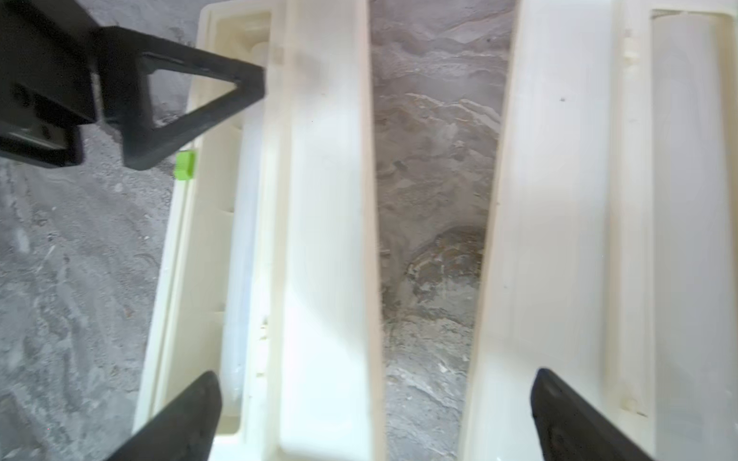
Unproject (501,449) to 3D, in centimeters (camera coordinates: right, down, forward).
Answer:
(6.7, 10.3, 16.7)

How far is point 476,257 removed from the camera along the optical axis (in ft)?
0.906

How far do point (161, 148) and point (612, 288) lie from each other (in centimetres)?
25.5

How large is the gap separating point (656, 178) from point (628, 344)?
0.098m

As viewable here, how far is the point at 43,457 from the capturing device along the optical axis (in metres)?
0.299

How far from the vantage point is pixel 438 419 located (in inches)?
9.98

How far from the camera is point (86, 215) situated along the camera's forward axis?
0.354m

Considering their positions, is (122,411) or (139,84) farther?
(122,411)

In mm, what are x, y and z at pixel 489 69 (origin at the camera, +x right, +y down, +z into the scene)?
(125, -156, 316)

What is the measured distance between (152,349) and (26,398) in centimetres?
21.1

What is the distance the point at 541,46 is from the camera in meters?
0.215

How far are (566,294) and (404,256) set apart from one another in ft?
0.437

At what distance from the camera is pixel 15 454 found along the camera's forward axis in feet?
0.996

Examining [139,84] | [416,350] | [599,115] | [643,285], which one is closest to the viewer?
[139,84]

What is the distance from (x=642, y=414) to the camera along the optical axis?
16.9cm

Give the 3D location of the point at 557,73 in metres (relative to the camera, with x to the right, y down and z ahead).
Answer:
(0.130, -0.101, 0.210)

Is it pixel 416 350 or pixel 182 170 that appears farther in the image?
pixel 416 350

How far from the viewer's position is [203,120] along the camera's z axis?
0.534 feet

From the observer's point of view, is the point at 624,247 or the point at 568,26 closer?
the point at 624,247

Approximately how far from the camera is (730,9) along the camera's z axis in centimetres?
20.4

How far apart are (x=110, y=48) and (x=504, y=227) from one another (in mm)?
223

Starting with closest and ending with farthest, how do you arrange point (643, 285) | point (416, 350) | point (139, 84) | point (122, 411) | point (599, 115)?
point (139, 84) < point (643, 285) < point (599, 115) < point (416, 350) < point (122, 411)

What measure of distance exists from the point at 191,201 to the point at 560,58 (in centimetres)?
28.1
